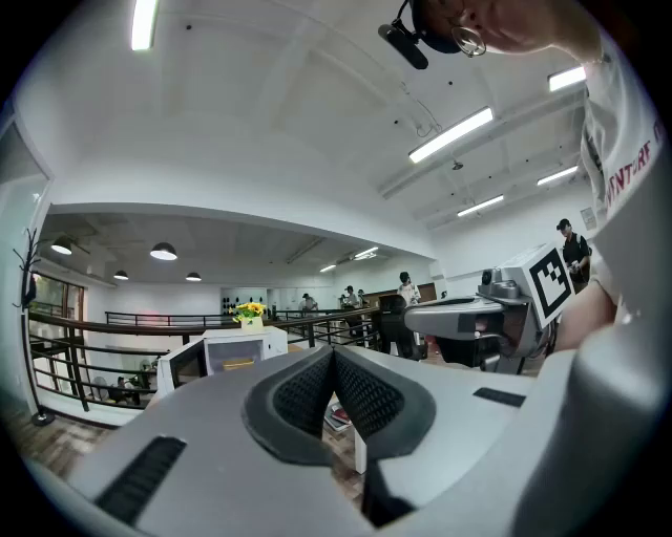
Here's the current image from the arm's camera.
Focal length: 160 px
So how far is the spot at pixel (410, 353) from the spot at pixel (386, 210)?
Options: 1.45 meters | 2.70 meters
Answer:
2.70 meters
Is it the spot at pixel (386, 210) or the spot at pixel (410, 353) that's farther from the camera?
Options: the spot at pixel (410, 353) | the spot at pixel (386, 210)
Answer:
the spot at pixel (386, 210)
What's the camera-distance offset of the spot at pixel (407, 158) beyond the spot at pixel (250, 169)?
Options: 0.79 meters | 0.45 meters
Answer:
0.79 meters
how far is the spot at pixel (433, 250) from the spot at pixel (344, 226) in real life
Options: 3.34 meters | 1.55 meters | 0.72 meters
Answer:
3.34 meters
